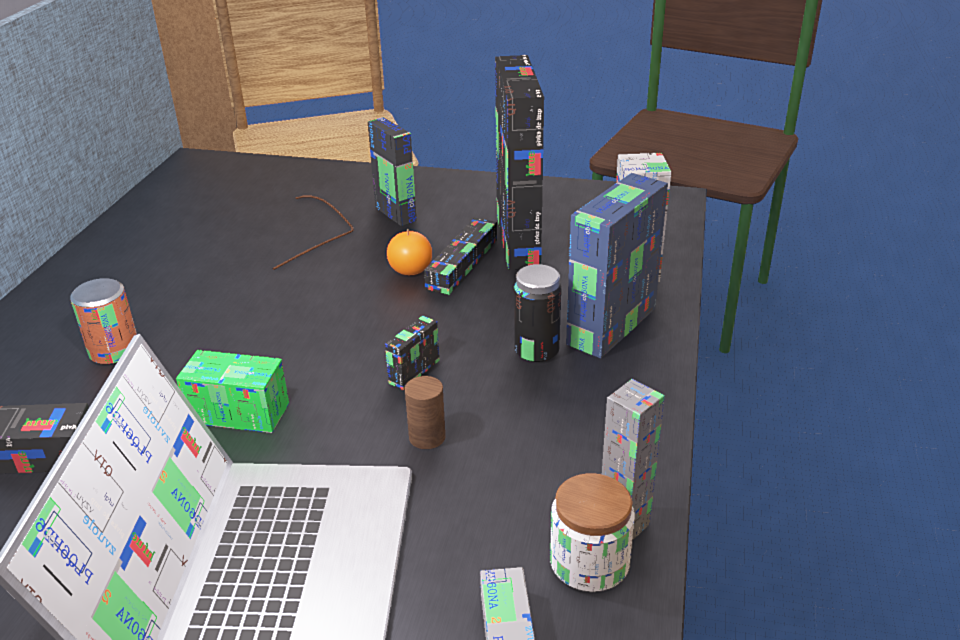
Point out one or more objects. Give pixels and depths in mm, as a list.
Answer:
- can (103, 319): 1338 mm
- cylinder (425, 412): 1181 mm

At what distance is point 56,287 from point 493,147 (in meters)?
2.190

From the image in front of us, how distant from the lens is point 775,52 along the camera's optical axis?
236.0 centimetres

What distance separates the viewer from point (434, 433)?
3.953 feet

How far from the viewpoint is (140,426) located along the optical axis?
3.382 feet

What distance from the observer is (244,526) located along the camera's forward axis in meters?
1.094

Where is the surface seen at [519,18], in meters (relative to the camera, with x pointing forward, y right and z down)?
(4.884, 0.207, -1.582)

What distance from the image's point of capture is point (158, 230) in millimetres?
1728

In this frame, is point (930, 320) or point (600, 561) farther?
point (930, 320)

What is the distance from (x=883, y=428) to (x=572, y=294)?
1188 mm

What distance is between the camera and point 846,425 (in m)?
2.181

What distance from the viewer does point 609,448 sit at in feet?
3.354

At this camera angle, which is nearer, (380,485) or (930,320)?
(380,485)

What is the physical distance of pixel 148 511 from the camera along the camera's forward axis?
1.002 metres

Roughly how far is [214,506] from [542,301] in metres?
0.511

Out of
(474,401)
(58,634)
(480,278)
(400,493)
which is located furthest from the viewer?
(480,278)

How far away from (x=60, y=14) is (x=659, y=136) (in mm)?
1462

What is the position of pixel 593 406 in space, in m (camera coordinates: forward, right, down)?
(1.282, 0.156, 0.119)
